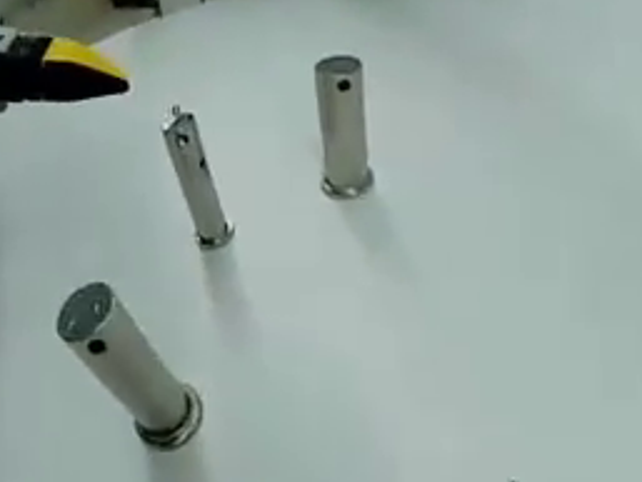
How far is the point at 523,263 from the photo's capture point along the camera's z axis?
21.0 centimetres

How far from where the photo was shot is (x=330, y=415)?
0.172 meters

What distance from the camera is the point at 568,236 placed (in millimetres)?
218

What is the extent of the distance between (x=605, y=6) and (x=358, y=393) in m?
0.484

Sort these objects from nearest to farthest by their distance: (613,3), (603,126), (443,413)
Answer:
(443,413)
(603,126)
(613,3)

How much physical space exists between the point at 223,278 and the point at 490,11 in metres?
0.350

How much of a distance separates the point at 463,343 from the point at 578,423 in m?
0.051

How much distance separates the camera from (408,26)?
0.402m

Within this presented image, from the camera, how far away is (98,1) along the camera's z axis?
138.59 inches

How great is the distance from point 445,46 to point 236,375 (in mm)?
291

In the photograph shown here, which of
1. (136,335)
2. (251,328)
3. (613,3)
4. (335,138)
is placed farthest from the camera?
(613,3)

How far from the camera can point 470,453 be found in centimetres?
15.4

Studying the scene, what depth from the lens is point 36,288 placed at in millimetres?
243

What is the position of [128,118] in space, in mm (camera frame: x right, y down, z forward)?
(-136, -90, 350)

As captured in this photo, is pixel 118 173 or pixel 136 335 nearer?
pixel 136 335

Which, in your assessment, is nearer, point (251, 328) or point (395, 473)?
point (395, 473)

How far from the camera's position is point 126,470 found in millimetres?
167

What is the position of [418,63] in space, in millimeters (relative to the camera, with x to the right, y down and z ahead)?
(61, -125, 348)

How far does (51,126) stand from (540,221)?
1.165ft

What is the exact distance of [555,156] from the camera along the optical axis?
26.2cm

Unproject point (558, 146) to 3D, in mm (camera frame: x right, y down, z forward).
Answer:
(126, -57, 268)

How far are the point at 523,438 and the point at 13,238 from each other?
28.8 cm

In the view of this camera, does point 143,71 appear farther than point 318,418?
Yes
